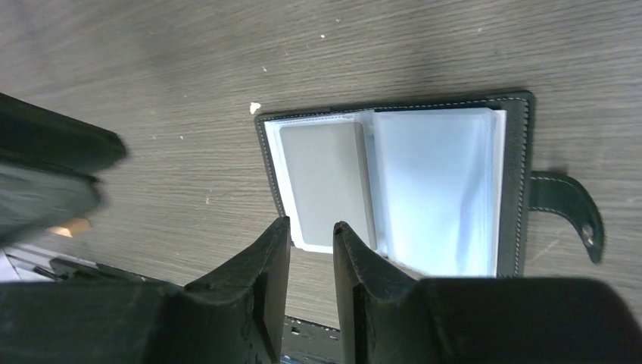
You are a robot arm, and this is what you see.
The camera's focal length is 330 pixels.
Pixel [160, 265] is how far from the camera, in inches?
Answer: 14.7 inches
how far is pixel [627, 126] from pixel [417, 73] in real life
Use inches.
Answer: 3.6 inches
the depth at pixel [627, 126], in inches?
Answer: 5.4 inches
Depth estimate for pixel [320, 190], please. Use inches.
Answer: 8.3 inches
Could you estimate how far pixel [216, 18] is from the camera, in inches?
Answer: 8.0 inches
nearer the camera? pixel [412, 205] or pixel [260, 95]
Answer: pixel [412, 205]
